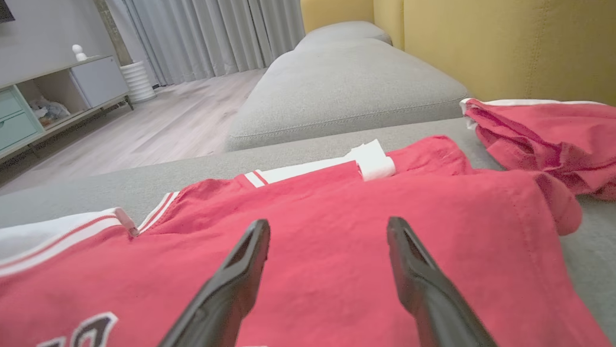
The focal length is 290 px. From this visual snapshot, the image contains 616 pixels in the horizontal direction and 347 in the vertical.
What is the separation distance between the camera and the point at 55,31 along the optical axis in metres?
2.57

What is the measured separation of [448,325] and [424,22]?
1.20 m

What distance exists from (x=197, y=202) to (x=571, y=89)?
1.957 feet

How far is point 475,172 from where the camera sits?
0.20 meters

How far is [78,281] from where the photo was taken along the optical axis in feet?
0.54

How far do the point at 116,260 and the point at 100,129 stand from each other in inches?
111.16

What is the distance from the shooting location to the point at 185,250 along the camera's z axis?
0.595 ft

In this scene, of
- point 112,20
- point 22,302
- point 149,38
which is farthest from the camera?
point 149,38

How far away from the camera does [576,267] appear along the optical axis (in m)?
0.15

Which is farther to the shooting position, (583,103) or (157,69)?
(157,69)

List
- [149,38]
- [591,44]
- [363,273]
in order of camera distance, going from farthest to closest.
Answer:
[149,38]
[591,44]
[363,273]

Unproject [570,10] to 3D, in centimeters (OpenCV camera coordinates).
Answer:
(38.9, -24.3, 41.9)

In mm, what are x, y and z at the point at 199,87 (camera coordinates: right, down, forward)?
(-1147, -906, 3261)

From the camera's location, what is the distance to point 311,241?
0.15 m

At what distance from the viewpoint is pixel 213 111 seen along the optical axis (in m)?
2.26

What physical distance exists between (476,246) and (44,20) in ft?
11.34

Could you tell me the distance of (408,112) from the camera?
0.57 m

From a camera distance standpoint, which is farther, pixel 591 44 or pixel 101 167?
pixel 101 167

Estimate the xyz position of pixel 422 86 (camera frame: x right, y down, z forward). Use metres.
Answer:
(0.237, -0.179, 0.610)

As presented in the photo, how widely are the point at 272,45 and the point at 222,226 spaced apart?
3.65m

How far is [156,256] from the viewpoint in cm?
17.5

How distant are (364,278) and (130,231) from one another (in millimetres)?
185

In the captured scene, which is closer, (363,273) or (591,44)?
(363,273)
